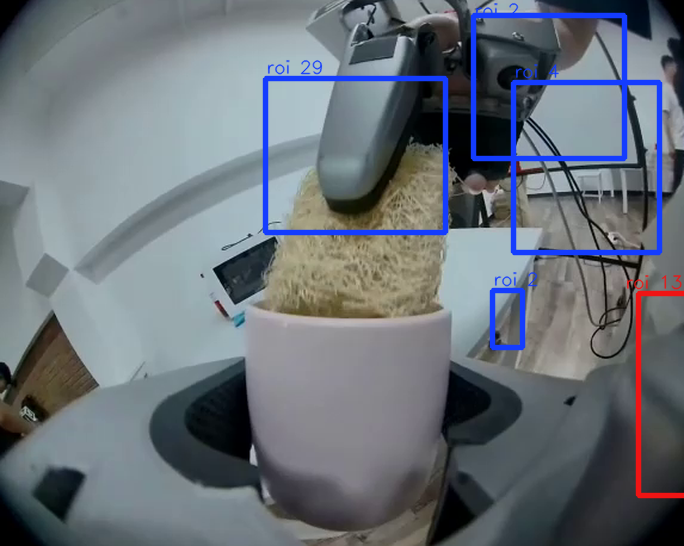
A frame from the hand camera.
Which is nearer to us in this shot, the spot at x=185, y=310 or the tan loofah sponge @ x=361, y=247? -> the tan loofah sponge @ x=361, y=247
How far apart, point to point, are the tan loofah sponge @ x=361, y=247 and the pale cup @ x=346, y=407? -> approx. 59 millimetres
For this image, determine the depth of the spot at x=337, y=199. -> approx. 64 millimetres
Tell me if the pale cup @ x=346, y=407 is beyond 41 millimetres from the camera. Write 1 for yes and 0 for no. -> 1
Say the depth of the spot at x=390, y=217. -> approx. 64 millimetres
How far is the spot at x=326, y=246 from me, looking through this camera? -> approx. 67 millimetres
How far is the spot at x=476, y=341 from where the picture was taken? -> approx. 185 millimetres
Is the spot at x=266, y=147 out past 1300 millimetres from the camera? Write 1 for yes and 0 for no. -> 0
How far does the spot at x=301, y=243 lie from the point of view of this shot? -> approx. 70 millimetres
